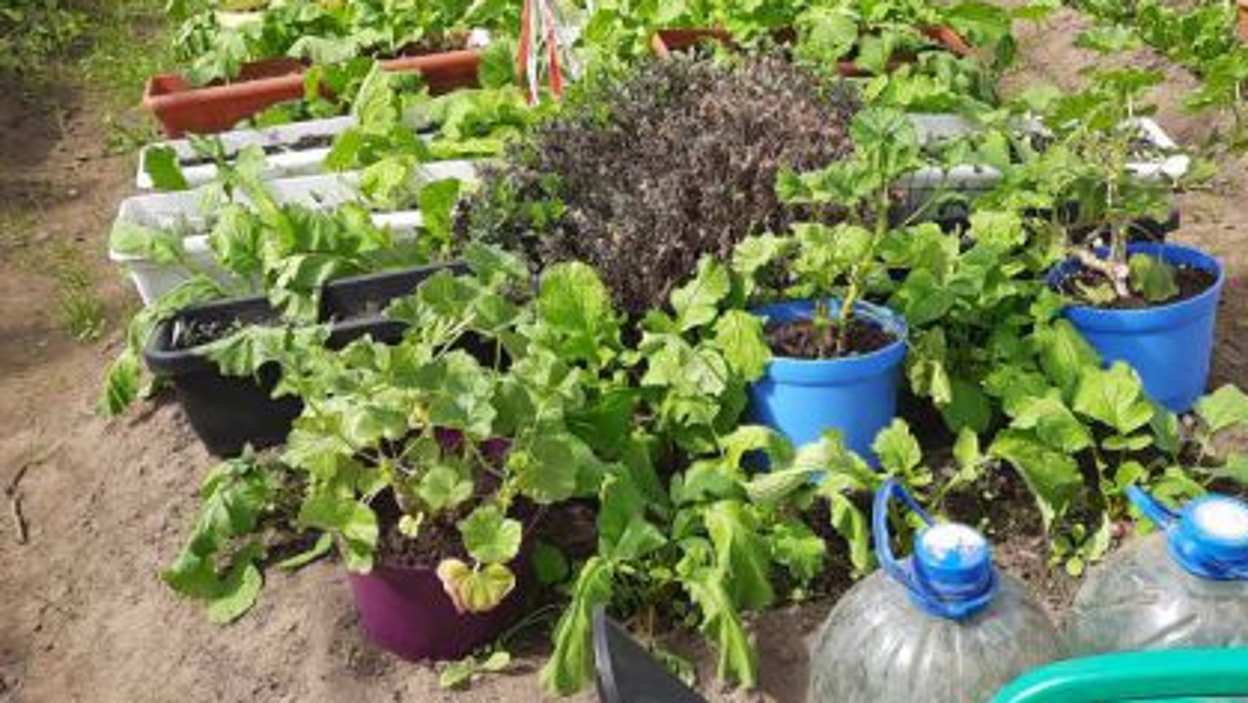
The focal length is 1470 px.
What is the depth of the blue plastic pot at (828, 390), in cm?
255.7
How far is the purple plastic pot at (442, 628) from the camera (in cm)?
236.5
